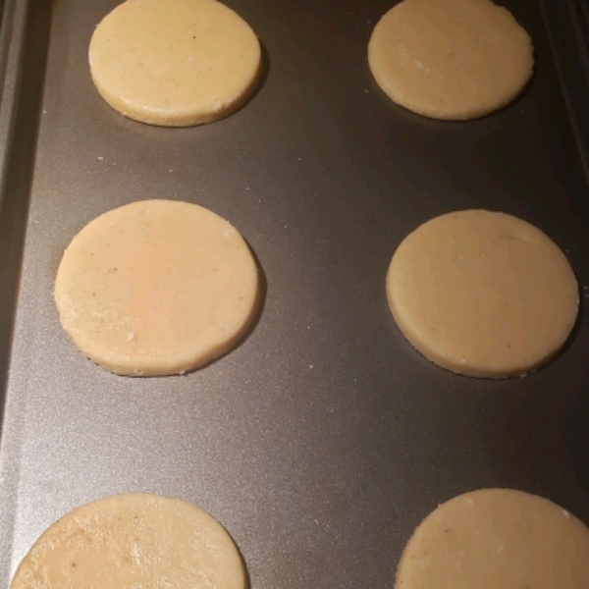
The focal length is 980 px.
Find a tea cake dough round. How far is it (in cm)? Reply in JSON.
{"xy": [133, 548], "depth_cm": 29.9}
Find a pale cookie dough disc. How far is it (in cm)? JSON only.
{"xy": [157, 289], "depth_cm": 33.2}
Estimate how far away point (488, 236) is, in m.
0.35
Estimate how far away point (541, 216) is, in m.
0.36
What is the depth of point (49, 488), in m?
0.31
